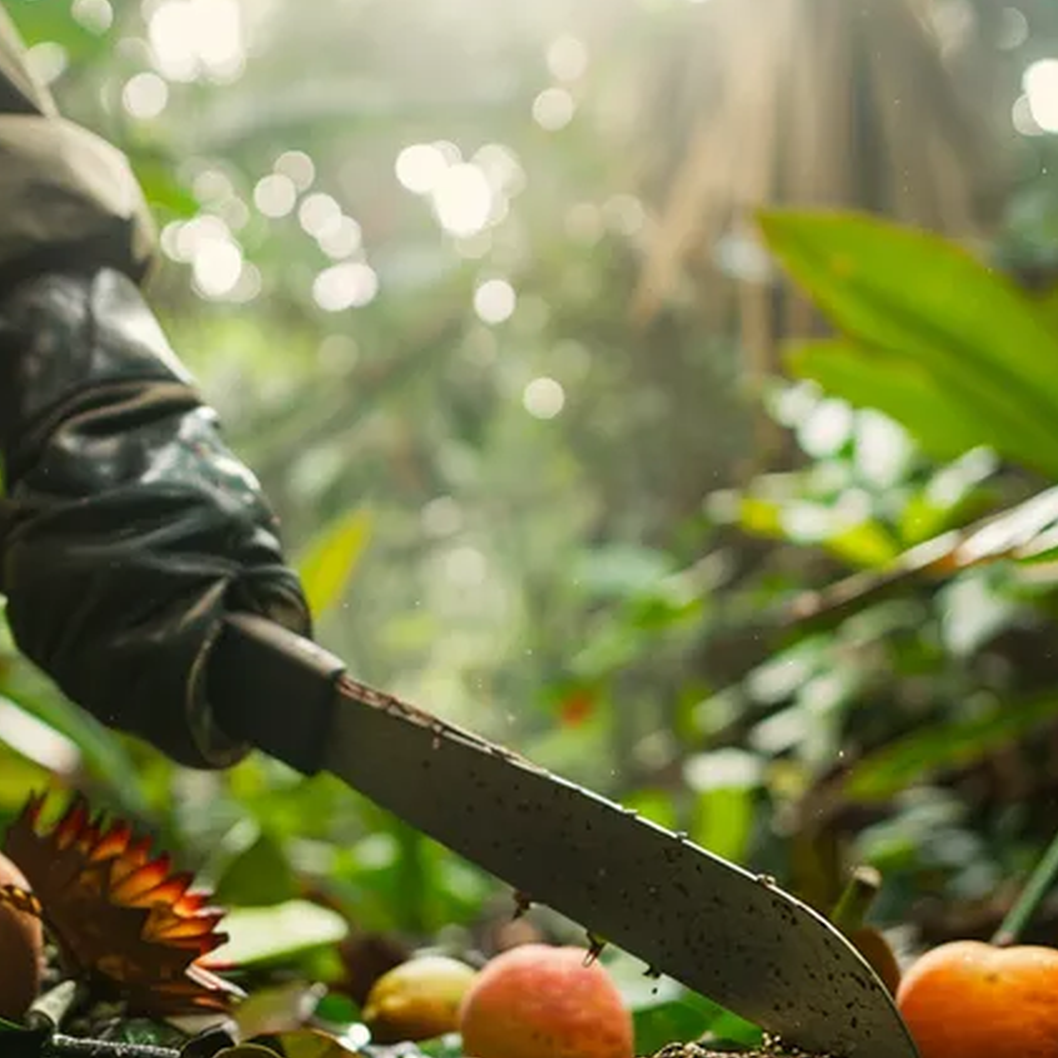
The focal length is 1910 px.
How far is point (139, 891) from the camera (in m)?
0.78
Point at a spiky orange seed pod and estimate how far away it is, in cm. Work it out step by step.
Position in the image: (121, 911)
Opposite edges: (21, 811), (219, 1009)
Size in pixels = sqrt((219 - 21)^2 + (1009 - 811)^2) = 280 px
Physical size ≈ 11.5 cm
Distance = focal length * physical size / size in pixels = 1910 * 11.5 / 280 = 78.4 cm
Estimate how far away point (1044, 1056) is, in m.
0.74
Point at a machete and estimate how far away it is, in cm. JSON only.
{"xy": [527, 833], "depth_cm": 75.5}
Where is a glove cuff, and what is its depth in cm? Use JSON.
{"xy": [56, 357], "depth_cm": 85.4}
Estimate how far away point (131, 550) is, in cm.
81.3
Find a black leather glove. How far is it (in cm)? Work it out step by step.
Position in the image: (116, 507)
Opposite edges: (41, 277), (211, 768)
Size in pixels = sqrt((211 - 41)^2 + (768 - 277)^2) = 520 px
Physical size ≈ 22.9 cm
Distance = focal length * physical size / size in pixels = 1910 * 22.9 / 520 = 84.1 cm
